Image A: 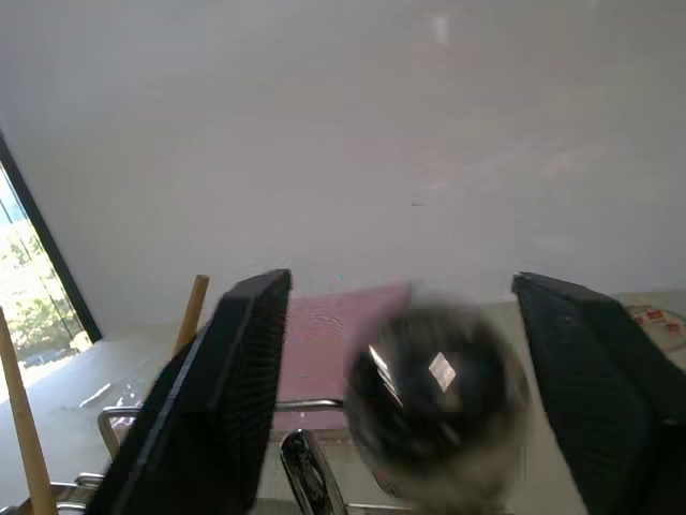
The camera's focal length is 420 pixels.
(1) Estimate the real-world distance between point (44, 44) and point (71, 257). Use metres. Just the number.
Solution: 0.423
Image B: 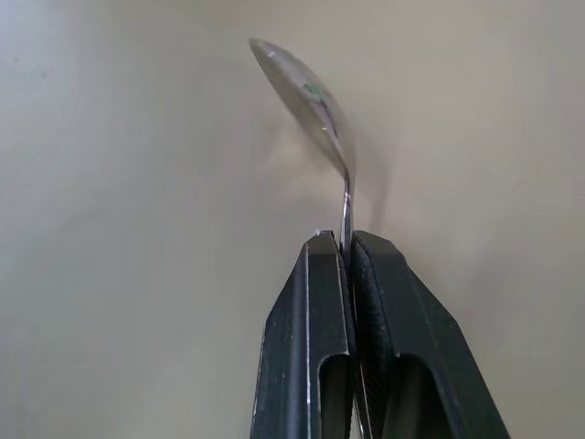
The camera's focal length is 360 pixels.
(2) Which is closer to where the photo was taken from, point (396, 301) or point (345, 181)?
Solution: point (396, 301)
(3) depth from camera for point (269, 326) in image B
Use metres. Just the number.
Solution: 0.067
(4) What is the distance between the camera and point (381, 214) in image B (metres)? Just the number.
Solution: 0.113
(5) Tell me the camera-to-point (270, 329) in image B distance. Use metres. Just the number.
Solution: 0.066
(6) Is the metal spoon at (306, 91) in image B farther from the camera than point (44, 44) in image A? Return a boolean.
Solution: false
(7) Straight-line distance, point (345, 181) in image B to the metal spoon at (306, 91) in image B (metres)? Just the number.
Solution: 0.030
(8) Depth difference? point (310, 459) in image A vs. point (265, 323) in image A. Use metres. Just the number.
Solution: 0.034
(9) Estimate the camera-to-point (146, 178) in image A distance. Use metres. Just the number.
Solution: 0.792
